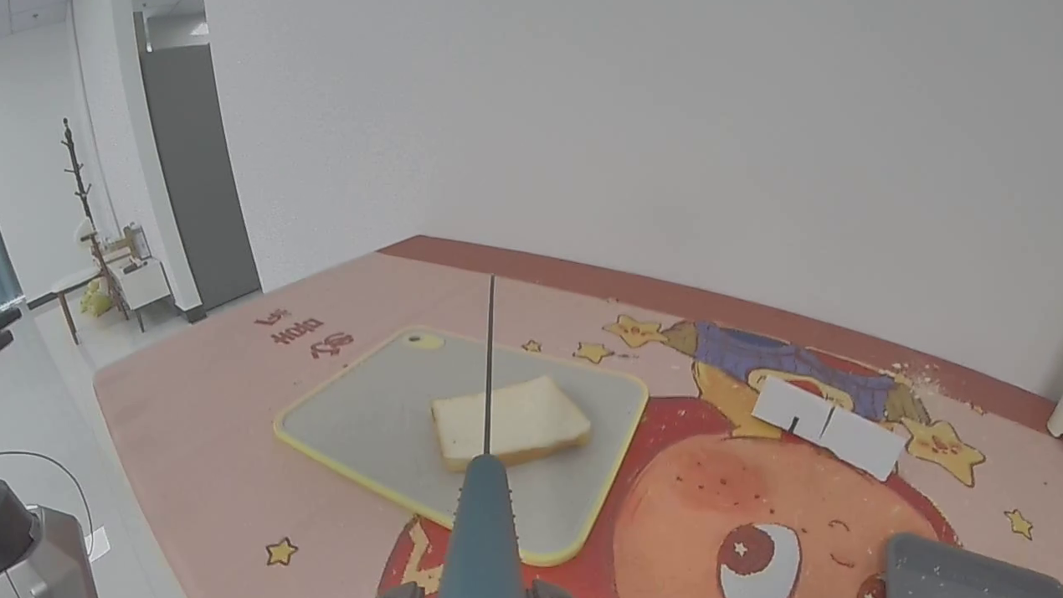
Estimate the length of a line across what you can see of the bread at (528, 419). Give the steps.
True size ≈ 10.4 cm
Edge pixels: (437, 439), (579, 408)
Size in the image = √((579 − 437)² + (439 − 408)²) = 145 px
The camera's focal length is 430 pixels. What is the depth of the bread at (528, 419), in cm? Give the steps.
Depth = focal length × true size ÷ size in the image = 430 × 10.4 ÷ 145 = 30.8 cm
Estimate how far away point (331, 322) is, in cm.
49.5
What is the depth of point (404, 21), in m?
0.598
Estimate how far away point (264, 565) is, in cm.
22.3
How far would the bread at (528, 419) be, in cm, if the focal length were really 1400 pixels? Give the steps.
Depth = focal length × true size ÷ size in the image = 1400 × 10.4 ÷ 145 = 100.4 cm
